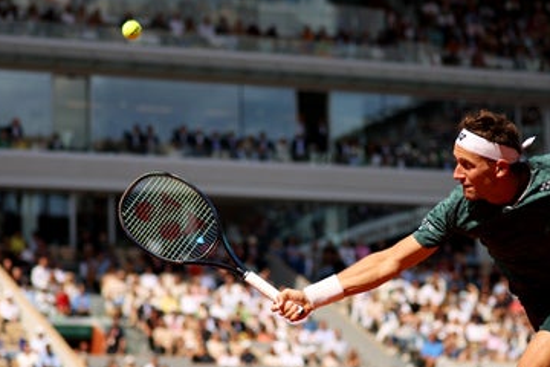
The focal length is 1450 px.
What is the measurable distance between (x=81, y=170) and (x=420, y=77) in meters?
10.4

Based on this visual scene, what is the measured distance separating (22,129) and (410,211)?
36.7ft

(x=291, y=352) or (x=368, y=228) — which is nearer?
(x=291, y=352)

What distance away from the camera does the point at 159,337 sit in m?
32.3

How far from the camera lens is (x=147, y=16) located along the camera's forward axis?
133 ft

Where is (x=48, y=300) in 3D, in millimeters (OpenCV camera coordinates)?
(-5275, 2719, 33782)

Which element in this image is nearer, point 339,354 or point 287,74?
point 339,354

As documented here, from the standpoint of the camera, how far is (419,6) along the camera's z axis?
4495 cm

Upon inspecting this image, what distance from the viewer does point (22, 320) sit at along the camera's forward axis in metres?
32.2

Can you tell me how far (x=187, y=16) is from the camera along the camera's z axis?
41.0 m

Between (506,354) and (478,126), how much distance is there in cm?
2704

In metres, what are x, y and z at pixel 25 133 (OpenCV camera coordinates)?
(-6.61, -1.31, 38.67)

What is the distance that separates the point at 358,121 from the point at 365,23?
322 cm

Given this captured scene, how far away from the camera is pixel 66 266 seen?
36503mm

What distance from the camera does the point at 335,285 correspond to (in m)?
8.06

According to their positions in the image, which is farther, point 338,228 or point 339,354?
point 338,228

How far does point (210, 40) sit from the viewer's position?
40.4m

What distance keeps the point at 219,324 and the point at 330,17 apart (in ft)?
43.2

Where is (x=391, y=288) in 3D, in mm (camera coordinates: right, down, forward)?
(2998, 2682, 37106)

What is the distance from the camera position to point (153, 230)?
974cm

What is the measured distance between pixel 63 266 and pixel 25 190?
302 cm
